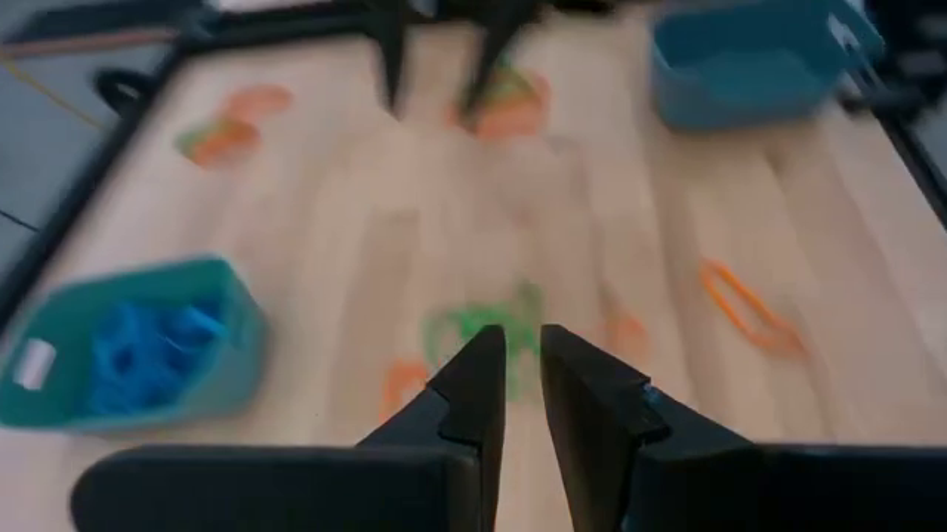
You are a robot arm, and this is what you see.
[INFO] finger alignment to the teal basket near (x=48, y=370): left 31 cm; down 12 cm
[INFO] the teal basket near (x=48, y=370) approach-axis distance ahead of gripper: 19 cm
